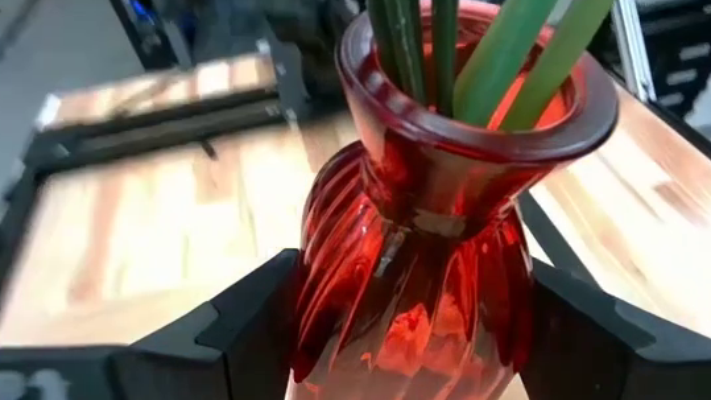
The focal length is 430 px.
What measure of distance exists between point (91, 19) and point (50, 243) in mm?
3078

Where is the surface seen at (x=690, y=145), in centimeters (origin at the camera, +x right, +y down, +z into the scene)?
(36.4, -5.9, 45.1)

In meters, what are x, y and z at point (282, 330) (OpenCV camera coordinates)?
(-0.014, 0.025, 0.083)

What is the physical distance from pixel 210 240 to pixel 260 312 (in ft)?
1.256

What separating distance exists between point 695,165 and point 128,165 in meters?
0.637

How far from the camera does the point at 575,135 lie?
60mm

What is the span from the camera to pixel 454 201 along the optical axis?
0.067 metres

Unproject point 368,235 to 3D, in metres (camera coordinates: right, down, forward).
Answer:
(0.002, 0.006, 0.078)

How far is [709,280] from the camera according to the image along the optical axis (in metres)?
0.349

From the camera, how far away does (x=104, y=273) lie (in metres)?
0.417

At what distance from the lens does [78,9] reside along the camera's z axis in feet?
9.743

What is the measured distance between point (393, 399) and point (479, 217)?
4.2 cm

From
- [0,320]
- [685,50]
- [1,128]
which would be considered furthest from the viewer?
[1,128]

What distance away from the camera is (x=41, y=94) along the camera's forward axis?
2263 mm

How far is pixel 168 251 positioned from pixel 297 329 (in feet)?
1.250

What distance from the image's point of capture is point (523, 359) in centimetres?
8.8

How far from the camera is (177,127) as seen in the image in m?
0.542

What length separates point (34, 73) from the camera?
241.9 centimetres

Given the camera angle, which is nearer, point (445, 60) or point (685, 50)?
point (445, 60)

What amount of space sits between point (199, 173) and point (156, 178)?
52 millimetres

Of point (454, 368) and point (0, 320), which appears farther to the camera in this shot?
point (0, 320)

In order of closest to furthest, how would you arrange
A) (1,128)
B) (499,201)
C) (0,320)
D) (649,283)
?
(499,201) → (649,283) → (0,320) → (1,128)

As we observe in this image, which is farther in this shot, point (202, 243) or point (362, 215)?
point (202, 243)
